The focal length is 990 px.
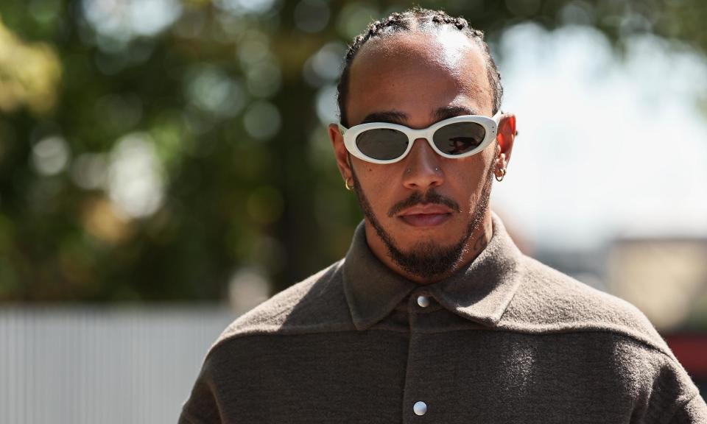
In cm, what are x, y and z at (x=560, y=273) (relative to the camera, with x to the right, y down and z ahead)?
(55, 16, 261)

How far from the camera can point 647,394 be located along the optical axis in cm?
232

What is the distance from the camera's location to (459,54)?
247 centimetres

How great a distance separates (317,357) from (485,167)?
640mm

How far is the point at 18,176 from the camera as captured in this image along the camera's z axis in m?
14.7

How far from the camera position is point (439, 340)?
2447 millimetres

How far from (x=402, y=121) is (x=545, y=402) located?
75 centimetres

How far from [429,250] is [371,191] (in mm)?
218

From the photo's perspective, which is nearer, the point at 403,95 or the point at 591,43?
the point at 403,95

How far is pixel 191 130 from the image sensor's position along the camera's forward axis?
50.8 feet

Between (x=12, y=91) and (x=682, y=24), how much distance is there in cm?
850

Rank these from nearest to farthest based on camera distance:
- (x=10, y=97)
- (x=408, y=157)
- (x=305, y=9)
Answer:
(x=408, y=157)
(x=10, y=97)
(x=305, y=9)

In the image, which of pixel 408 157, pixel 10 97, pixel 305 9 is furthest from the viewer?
pixel 305 9

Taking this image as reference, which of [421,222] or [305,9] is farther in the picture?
[305,9]

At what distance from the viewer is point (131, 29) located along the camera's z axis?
13945 mm

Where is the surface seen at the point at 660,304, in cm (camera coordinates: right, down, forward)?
(383, 115, 1234)

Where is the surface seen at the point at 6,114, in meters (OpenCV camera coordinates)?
(-4.63, -1.30, 13.20)

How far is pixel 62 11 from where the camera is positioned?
549 inches

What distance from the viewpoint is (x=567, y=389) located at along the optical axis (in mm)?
2324

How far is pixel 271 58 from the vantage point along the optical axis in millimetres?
13359

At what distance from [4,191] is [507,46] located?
763 cm

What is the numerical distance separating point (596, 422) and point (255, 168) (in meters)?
13.4

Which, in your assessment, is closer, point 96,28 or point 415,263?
point 415,263
